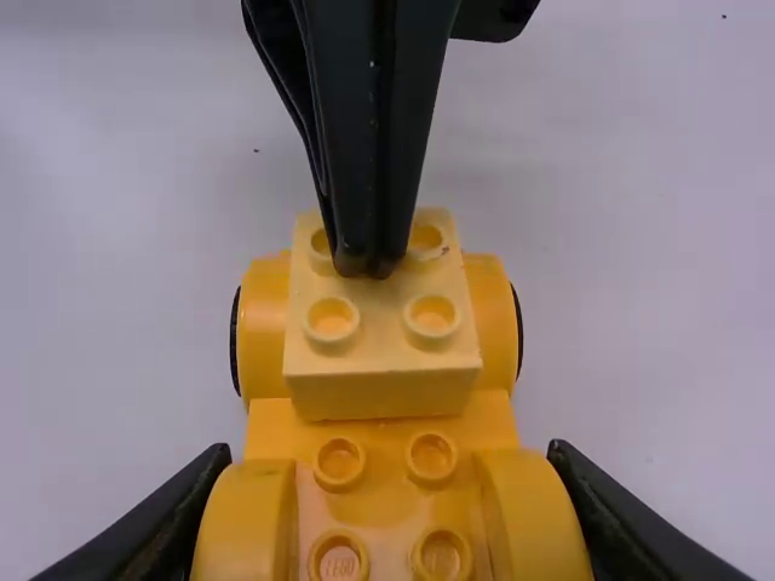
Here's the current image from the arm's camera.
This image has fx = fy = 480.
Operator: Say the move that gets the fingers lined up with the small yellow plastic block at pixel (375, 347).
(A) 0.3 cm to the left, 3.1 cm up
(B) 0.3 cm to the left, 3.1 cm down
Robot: A
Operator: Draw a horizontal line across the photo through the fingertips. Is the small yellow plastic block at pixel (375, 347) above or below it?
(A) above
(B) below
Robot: A
